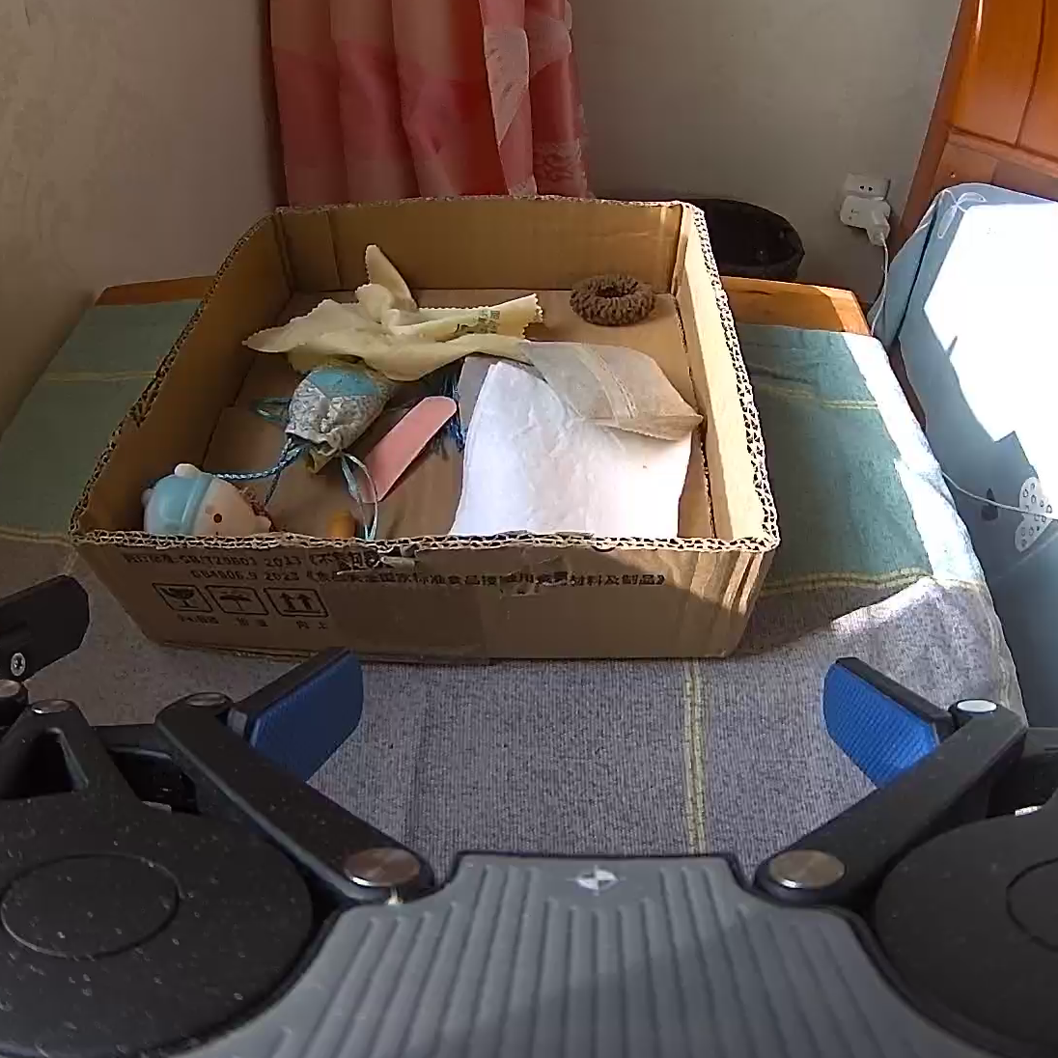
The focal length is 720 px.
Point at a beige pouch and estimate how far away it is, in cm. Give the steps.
Pixel: (621, 396)
Endpoints: (526, 365), (692, 407)
Span in pixels = sqrt((692 - 526)**2 + (407 - 365)**2) = 171 px
Actual span ~ 7.7 cm
Depth = focal length * actual span / span in pixels = 720 * 7.7 / 171 = 32.4 cm
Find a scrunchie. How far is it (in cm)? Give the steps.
Pixel: (613, 301)
Endpoints: (570, 300), (657, 300)
Span in pixels = 657 - 570 = 87 px
Actual span ~ 4.9 cm
Depth = focal length * actual span / span in pixels = 720 * 4.9 / 87 = 40.6 cm
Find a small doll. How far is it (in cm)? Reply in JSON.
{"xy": [201, 502], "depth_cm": 24.7}
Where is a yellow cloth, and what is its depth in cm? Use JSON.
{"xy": [399, 328], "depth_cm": 34.0}
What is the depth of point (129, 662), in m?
0.26
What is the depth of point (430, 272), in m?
0.41
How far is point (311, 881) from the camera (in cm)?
6.0
